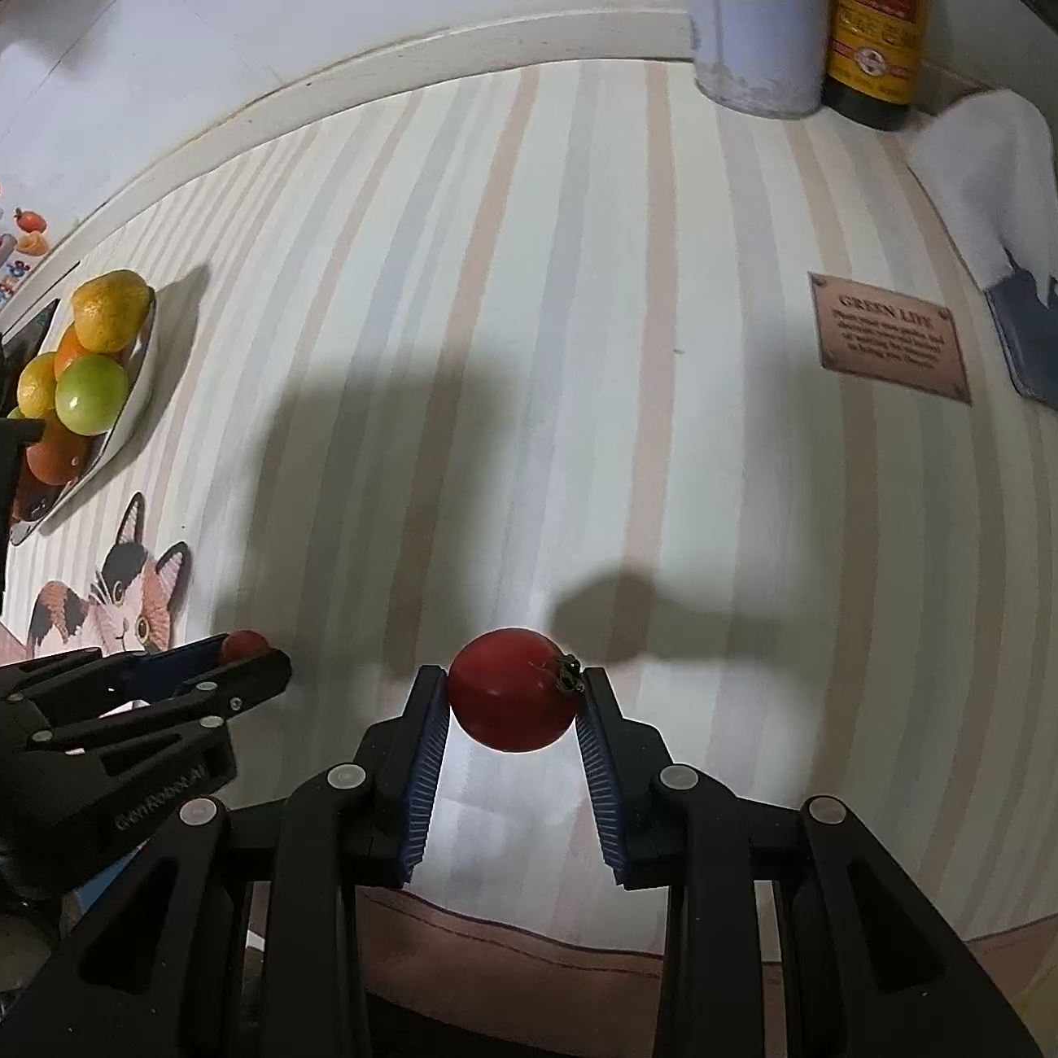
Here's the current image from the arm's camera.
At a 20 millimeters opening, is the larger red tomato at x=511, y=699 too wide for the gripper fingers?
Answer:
yes
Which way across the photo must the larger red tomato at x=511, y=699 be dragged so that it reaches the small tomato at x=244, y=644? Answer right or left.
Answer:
left
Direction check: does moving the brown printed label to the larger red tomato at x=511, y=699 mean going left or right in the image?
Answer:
left
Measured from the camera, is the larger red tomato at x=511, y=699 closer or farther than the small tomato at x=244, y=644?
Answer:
closer
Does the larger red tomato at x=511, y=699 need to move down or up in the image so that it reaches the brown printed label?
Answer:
up
